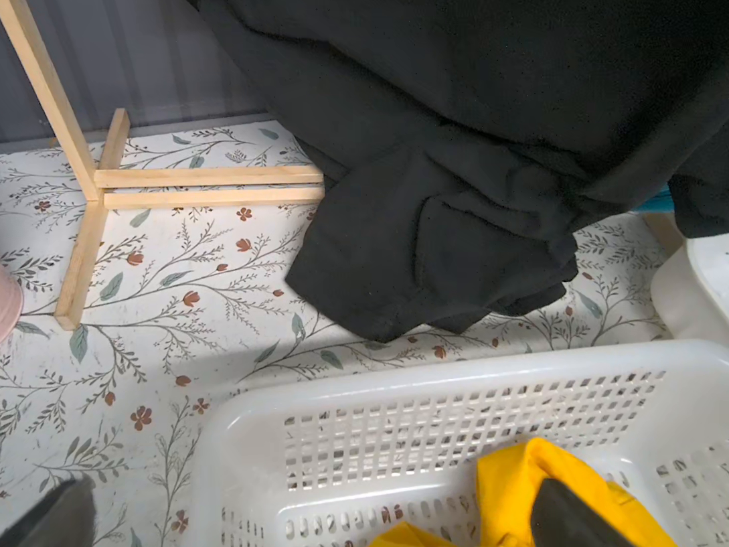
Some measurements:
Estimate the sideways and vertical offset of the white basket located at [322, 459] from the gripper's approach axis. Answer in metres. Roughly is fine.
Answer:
Right: 0.01m, then down: 0.15m
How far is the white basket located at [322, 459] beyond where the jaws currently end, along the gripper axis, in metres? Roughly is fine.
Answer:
Approx. 0.13m
